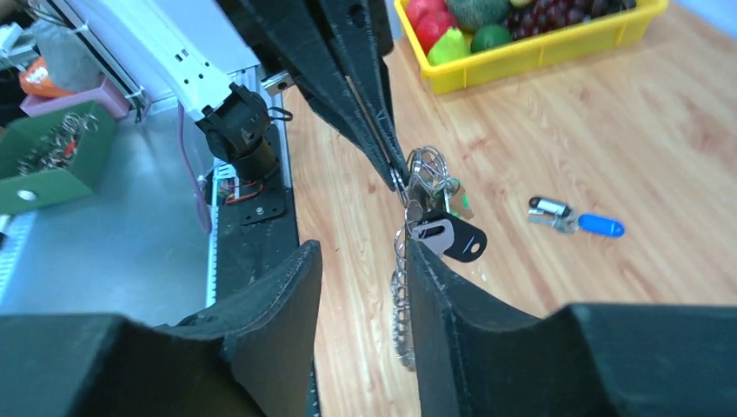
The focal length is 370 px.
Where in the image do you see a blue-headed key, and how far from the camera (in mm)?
(600,226), 431 mm

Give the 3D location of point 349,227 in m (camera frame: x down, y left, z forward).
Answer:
(0.028, 0.020, 0.509)

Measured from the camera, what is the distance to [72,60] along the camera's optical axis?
698mm

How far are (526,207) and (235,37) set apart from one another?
24.73 inches

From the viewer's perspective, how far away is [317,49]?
15.8 centimetres

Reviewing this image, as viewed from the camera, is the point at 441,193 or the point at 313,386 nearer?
the point at 441,193

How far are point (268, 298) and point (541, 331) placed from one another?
0.064 m

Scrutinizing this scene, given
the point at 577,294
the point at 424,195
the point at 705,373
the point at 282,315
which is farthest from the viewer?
the point at 577,294

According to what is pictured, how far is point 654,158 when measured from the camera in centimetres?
47.4

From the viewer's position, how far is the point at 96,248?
0.576 meters

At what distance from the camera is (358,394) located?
0.388 meters

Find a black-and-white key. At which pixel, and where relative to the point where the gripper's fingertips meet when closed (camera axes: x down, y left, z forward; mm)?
(454,238), offset (-1, -55, 53)

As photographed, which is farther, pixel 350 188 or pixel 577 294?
pixel 350 188

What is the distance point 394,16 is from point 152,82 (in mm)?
511

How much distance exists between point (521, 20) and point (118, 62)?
0.731m

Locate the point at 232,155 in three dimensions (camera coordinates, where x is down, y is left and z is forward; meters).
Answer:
(-0.069, 0.177, 0.499)

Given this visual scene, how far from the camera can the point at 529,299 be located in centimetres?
40.7

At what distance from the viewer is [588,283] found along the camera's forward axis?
40.3cm

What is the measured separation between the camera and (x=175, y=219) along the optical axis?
0.579 metres
